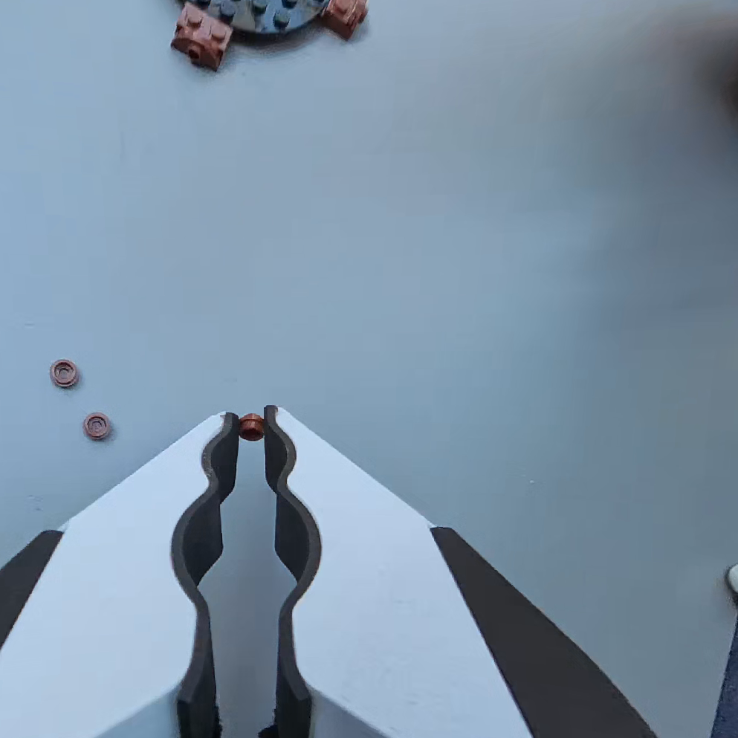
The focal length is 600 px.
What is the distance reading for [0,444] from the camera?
0.497 ft

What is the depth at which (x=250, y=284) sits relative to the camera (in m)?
0.196

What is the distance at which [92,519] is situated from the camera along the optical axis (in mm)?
88

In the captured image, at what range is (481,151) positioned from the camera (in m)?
0.247

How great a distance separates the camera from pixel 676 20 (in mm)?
305

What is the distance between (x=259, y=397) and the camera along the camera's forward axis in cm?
19.0

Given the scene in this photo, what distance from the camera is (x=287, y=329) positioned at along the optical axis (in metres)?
0.199

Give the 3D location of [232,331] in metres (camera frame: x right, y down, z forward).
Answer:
(-0.045, -0.011, 0.190)

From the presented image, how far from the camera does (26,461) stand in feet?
0.505

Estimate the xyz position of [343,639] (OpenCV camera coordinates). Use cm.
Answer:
(-0.3, 3.5, 7.3)

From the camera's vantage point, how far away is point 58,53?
18.1 cm

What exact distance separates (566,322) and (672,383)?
2.20 inches

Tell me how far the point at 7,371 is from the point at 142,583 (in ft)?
0.363

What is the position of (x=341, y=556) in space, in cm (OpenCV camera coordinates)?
(-0.5, 2.8, 8.8)
